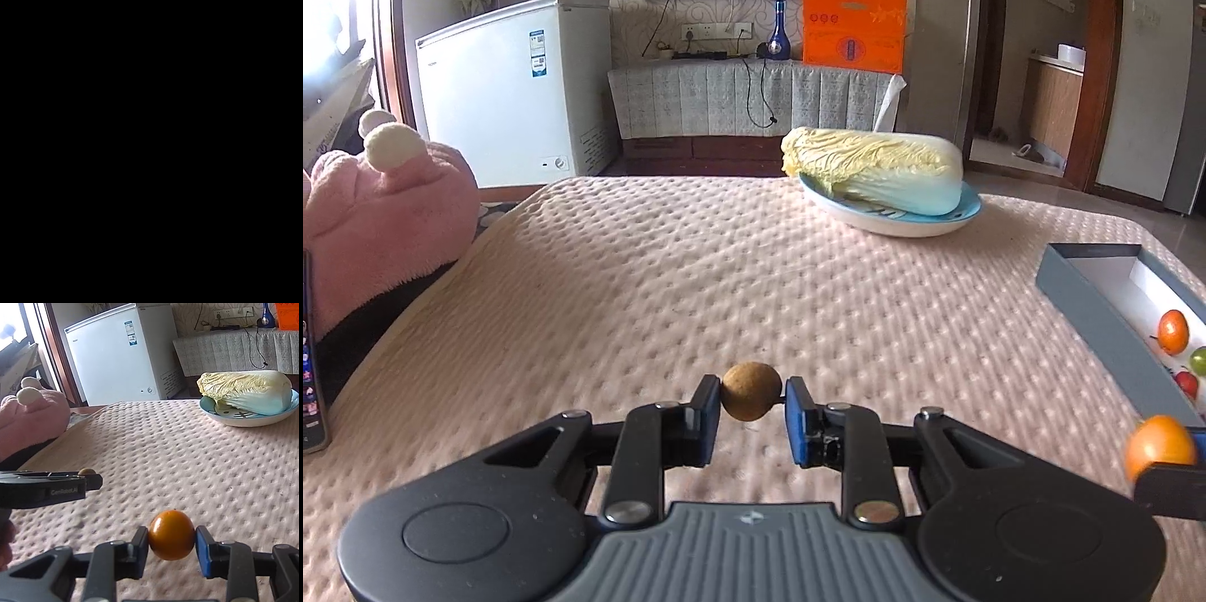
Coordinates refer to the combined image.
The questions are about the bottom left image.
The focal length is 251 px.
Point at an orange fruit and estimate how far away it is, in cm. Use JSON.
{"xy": [171, 539], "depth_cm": 12.5}
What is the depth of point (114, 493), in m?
0.359
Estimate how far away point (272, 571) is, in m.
0.082
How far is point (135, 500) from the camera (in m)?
0.334
